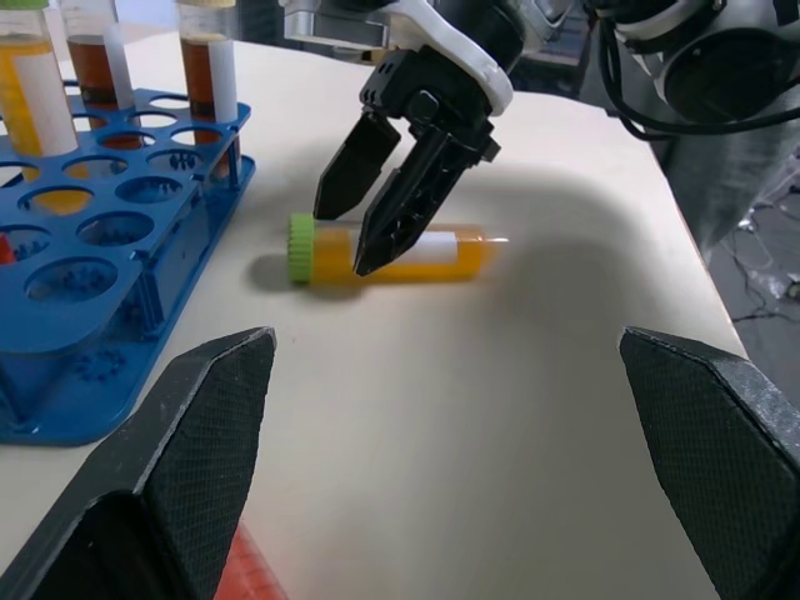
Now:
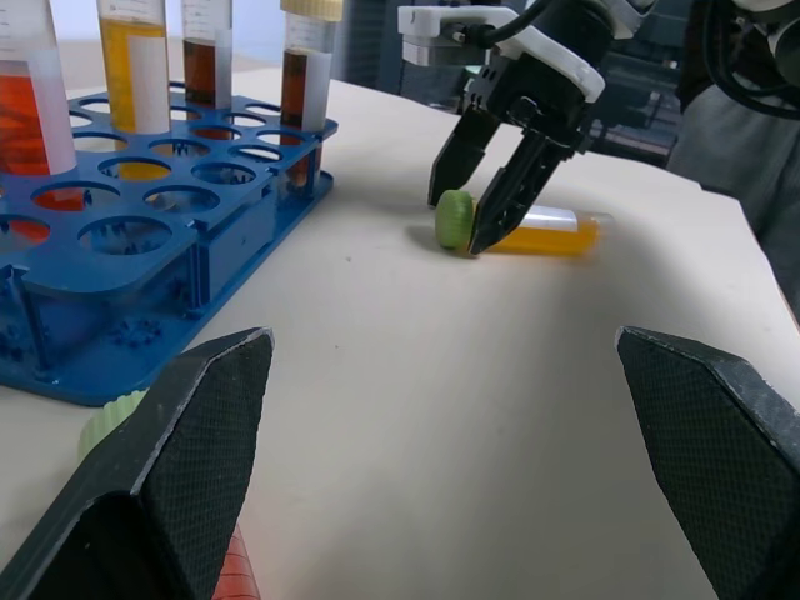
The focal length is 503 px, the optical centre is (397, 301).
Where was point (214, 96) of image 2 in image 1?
[114, 95]
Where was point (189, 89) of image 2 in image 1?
[84, 88]
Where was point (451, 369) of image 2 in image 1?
[406, 339]
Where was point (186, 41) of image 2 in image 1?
[71, 41]
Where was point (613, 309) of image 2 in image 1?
[541, 251]
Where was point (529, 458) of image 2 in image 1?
[486, 408]
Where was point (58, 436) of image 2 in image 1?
[53, 481]
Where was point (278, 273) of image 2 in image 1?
[223, 273]
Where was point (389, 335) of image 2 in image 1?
[343, 317]
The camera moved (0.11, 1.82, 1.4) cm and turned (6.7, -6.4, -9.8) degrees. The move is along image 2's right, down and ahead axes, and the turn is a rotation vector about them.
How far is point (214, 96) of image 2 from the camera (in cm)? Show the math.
Same point in image 1: (114, 95)
Lens distortion: small
With the camera's turn undone = (114, 95) rotated by (-6.7, 6.4, 9.8) degrees = (224, 133)
Shift in y = 133 − 96 = 37 px
Pixels from centre = 133 − 301 = -168 px
Depth = (focal length × move down − pixels from centre × move ahead) / shift = (503 × 1.82 − (-168) × 1.4) / 37 = (915.46 − (-235.2)) / 37 = 1150.66 / 37 = 31.1 cm
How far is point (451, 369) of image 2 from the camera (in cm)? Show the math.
Same point in image 1: (406, 339)
Lens distortion: small
With the camera's turn undone = (406, 339) rotated by (-6.7, 6.4, 9.8) degrees = (451, 405)
Shift in y = 405 − 369 = 36 px
Pixels from centre = 405 − 301 = 104 px
Depth = (focal length × move down − pixels from centre × move ahead) / shift = (503 × 1.82 − 104 × 1.4) / 36 = (915.46 − 145.6) / 36 = 769.86 / 36 = 21.4 cm
